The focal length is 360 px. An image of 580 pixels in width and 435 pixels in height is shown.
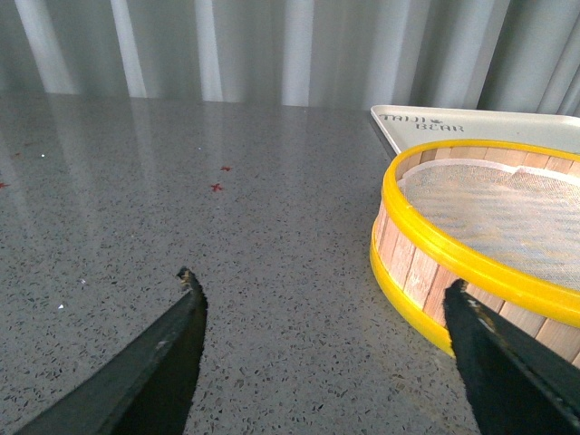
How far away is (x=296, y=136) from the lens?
0.532 metres

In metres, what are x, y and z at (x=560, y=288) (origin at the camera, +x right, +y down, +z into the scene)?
(0.124, 0.030, 0.164)

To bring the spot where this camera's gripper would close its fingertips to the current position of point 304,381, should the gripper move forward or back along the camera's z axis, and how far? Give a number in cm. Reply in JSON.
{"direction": "forward", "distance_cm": 9.1}

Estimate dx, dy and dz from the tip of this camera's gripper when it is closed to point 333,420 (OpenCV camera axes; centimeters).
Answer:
(1.3, 7.5, 7.3)

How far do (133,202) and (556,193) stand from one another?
395mm

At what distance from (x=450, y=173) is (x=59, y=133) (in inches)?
19.95

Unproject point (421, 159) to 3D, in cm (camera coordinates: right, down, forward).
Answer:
(11.8, -5.7, 32.1)

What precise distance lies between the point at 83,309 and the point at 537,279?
257 millimetres

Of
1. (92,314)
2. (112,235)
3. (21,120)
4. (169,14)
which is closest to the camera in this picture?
(92,314)

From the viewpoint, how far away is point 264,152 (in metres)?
0.472

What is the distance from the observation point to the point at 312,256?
0.286m

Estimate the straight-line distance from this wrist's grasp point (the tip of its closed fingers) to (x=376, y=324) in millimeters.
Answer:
142

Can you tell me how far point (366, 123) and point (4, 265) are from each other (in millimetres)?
522

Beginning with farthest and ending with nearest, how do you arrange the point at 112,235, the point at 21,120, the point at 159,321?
the point at 21,120 → the point at 112,235 → the point at 159,321

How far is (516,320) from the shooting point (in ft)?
0.588

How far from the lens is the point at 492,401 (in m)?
0.080

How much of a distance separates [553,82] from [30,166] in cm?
83.6

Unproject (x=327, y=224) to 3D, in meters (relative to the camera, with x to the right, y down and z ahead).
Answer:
(0.034, 0.001, 0.328)

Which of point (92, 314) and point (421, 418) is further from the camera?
point (92, 314)

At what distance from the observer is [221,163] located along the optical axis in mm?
434

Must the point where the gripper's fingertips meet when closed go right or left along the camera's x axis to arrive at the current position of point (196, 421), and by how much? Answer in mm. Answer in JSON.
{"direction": "left", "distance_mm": 54}

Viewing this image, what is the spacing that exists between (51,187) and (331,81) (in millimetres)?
494

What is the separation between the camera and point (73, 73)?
0.660 metres

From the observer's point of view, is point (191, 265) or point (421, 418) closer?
point (421, 418)

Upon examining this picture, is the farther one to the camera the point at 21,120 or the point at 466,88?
the point at 466,88

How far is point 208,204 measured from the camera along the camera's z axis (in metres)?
0.349

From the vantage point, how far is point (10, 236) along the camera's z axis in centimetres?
29.4
